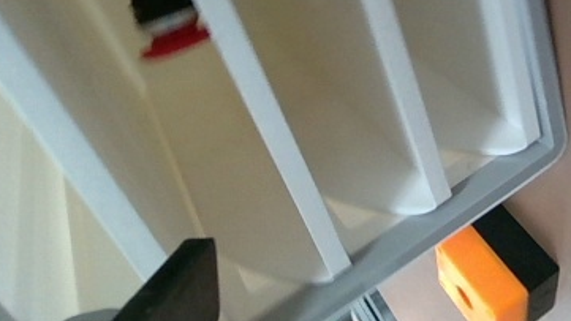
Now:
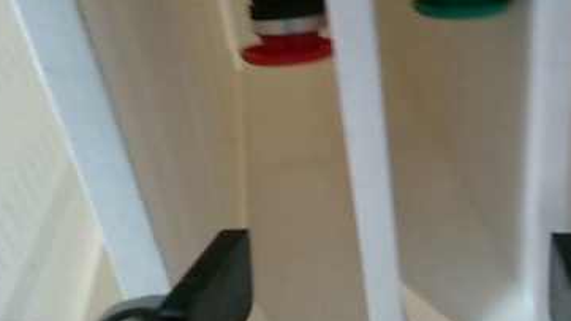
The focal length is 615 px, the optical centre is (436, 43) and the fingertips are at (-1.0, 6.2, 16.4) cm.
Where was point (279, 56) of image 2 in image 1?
[169, 46]
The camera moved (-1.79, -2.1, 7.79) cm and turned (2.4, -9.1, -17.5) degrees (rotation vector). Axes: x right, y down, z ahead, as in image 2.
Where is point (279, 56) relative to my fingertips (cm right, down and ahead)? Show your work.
In image 1: (169, 46)
Lens distortion: small
With the camera's turn undone = (169, 46) rotated by (-2.4, 9.1, 17.5) degrees = (284, 9)
Shift in y = 9 - 56 = -47 px
Pixels from centre = 9 - 43 = -34 px
Depth = (focal length * move down - pixels from centre * move ahead) / shift = (615 * (-2.1) - (-34) * 7.79) / (-47) = (-1291.5 - (-264.86)) / (-47) = -1026.64 / (-47) = 21.8 cm
Right of the camera = (x - centre x) * depth / focal length = (279 - 436) * 21.8 / 615 = -5.6 cm
Down from the camera = (y - centre y) * depth / focal length = (56 - 43) * 21.8 / 615 = 0.5 cm
From the fingertips = (right, down, depth) - fingertips = (-5.6, 0.5, 21.8) - (-1.0, 6.2, 16.4) = (-4.6, -5.7, 5.4) cm
Between the fingers? no
